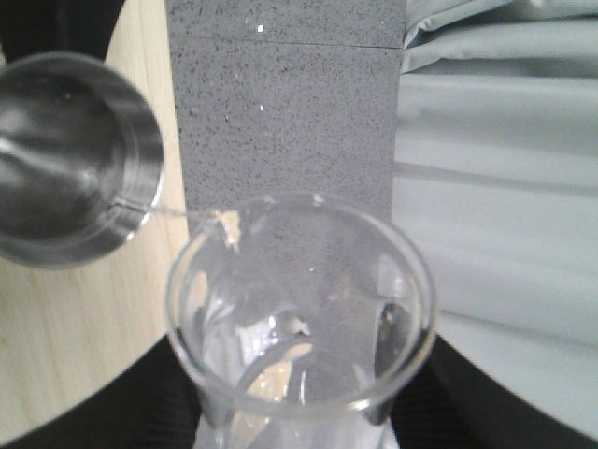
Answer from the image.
Estimate the distance between the camera and the surface at (281,79).
Options: 258 millimeters | 378 millimeters
Answer: 378 millimeters
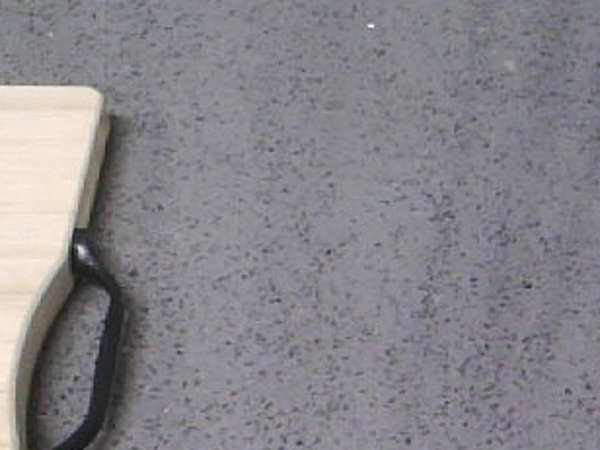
Estimate the distance between the camera and the surface at (281,269).
Options: 201 millimeters | 358 millimeters | 112 millimeters
Answer: 358 millimeters
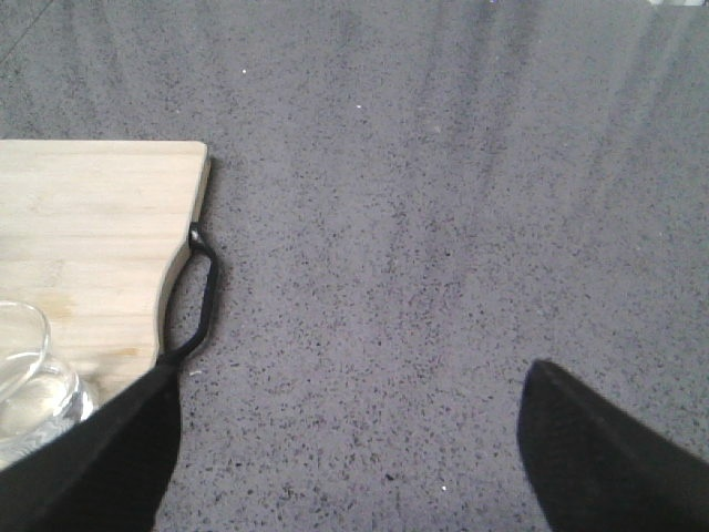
Estimate the distance between the camera and the surface at (154,486).
Options: 211 millimeters | 103 millimeters
Answer: 103 millimeters
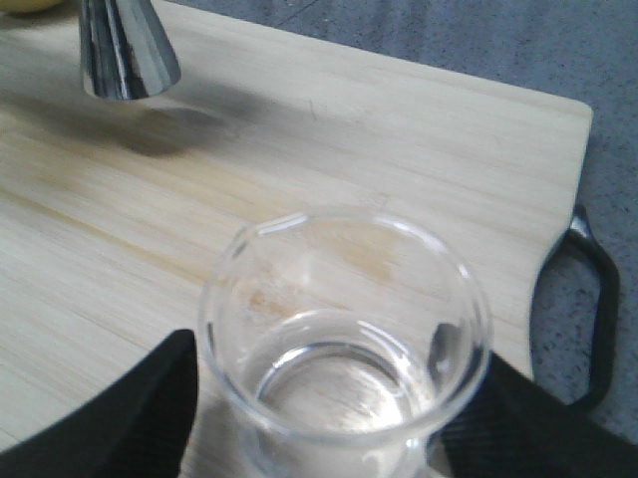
Estimate the distance between the camera and the surface at (466,216).
Options: 333 millimeters | 186 millimeters
Answer: 186 millimeters
